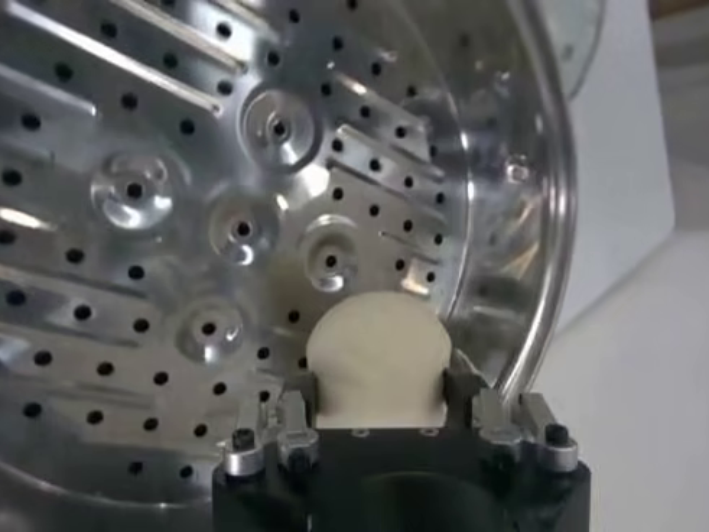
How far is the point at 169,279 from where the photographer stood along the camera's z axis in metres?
0.220

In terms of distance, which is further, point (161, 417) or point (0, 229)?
point (161, 417)

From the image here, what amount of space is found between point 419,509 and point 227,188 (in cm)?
16.2

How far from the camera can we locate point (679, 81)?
43.07 inches

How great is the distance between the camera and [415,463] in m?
0.147

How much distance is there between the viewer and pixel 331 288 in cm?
25.9

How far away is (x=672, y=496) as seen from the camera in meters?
0.381

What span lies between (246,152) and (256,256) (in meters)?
0.050

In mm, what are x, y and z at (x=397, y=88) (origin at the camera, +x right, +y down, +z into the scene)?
(24, -96, 260)

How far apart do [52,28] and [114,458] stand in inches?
7.24

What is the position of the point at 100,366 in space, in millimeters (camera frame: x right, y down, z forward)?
(-115, 45, 215)

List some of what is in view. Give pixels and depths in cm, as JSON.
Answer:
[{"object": "steamer", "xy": [184, 217], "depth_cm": 21.9}, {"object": "baozi", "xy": [377, 356], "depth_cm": 22.8}]

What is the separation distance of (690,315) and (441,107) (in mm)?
459

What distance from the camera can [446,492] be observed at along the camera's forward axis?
0.134 m

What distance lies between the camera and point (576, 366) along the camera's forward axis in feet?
1.765

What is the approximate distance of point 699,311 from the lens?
0.537 meters

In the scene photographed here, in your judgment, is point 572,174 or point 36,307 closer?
point 36,307

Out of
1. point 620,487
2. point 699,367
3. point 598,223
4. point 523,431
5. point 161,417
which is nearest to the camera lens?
point 523,431
